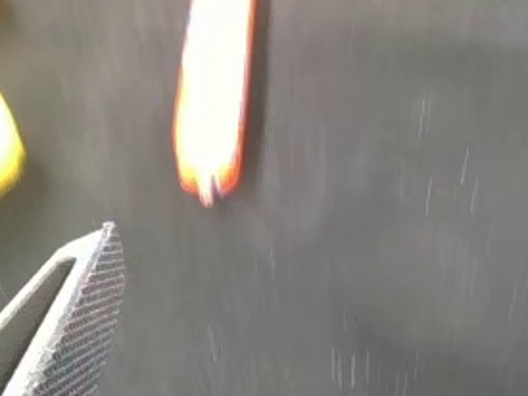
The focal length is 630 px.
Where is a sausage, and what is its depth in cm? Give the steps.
Location: (216, 64)
Opposite edges: (180, 62), (253, 70)
Span in pixels = √((253 - 180)² + (70 - 62)²) = 73 px
Actual span ≈ 3.4 cm
Distance = focal length · actual span / span in pixels = 630 · 3.4 / 73 = 29.3 cm
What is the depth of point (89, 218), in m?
0.265
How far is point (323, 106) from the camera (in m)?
0.293
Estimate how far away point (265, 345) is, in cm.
24.0
